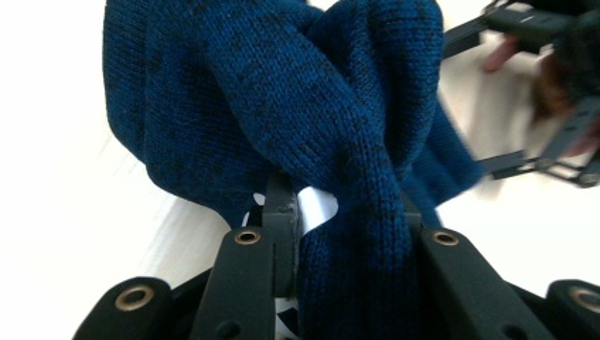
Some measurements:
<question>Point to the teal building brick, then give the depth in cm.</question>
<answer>This photo doesn't show any teal building brick.</answer>
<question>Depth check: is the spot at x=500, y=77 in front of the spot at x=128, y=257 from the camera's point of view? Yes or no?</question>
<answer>no</answer>
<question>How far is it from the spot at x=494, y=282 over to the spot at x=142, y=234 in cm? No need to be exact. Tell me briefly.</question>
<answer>A string stretched from the spot at x=494, y=282 to the spot at x=142, y=234 would measure 18 cm.</answer>
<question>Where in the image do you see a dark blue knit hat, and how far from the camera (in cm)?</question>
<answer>x=283, y=91, 8 cm</answer>
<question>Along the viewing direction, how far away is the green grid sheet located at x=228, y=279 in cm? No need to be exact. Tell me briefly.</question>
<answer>I can't spot any green grid sheet.</answer>
